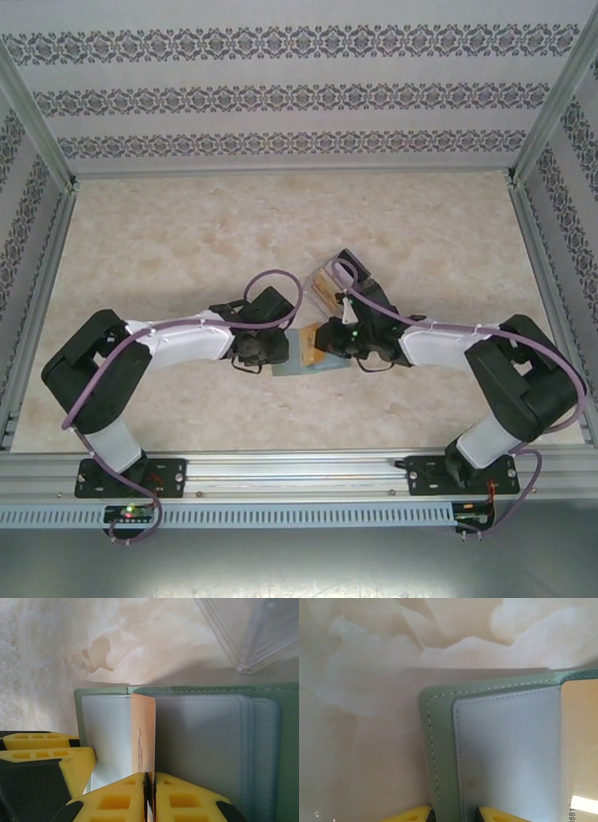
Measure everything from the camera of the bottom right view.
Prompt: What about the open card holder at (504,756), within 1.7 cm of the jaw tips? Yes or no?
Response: No

